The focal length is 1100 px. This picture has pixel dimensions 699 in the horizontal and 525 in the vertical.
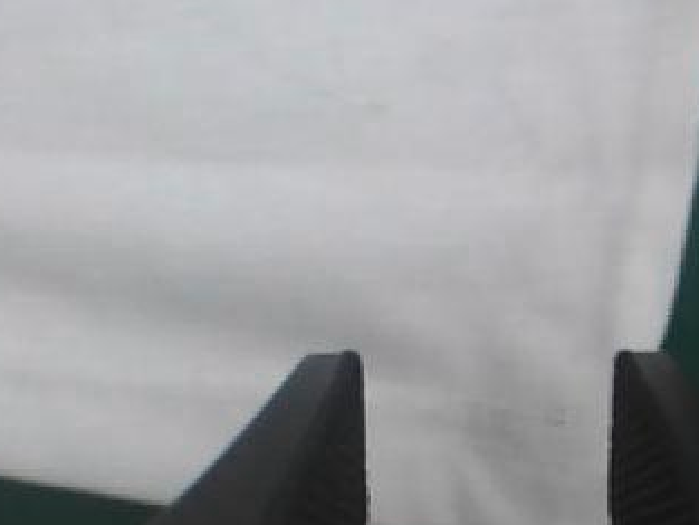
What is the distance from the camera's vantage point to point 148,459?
179 mm

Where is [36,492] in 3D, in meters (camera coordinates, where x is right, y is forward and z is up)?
(-0.048, 0.185, -0.035)

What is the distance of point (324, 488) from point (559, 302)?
0.067 metres

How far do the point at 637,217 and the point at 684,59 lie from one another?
0.023 meters

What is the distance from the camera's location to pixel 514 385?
16.2 centimetres

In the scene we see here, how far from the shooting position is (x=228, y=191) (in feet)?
0.555

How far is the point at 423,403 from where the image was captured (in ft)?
0.548

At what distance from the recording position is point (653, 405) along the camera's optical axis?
0.103 meters

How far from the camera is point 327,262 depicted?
0.167m

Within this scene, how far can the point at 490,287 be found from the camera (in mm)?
161

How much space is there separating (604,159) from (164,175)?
0.067 metres

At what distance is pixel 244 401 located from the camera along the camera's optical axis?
17.4 centimetres

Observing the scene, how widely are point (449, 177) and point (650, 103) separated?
0.102 feet

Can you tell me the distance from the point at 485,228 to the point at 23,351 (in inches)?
3.00

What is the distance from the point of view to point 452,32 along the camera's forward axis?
158 millimetres

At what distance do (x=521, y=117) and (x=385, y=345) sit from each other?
1.56 inches

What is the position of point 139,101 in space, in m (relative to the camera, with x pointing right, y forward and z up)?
(-0.032, 0.173, 0.025)

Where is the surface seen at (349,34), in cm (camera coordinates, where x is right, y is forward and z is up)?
(0.0, 16.2, 3.4)
